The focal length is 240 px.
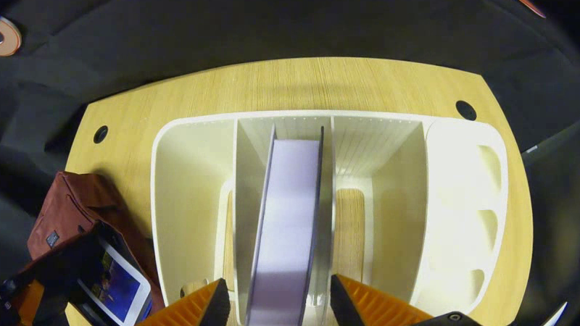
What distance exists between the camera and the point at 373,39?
1.124 ft

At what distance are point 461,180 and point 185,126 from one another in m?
0.27

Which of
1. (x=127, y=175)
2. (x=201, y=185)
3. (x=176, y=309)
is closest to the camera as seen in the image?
(x=176, y=309)

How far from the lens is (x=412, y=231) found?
0.655 feet

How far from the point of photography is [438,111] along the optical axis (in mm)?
406

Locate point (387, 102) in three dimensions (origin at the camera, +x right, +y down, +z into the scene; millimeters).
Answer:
(193, -139, 419)

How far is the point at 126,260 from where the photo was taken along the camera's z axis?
0.945ft

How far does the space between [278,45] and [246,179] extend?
1.017 ft

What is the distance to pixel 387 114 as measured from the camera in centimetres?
18.5

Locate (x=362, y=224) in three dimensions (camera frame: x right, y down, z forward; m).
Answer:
(0.108, 0.100, 0.317)

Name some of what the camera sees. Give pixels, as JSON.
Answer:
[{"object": "bookshelf", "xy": [455, 210]}, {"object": "book", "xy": [286, 240]}]

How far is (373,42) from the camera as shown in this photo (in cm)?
35.3

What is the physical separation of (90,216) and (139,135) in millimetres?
229

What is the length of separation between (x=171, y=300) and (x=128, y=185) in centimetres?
30.7

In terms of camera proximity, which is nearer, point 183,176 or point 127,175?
point 183,176

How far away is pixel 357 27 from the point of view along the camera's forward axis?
12.17 inches

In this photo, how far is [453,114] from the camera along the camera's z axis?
400mm

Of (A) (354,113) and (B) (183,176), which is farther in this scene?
(B) (183,176)
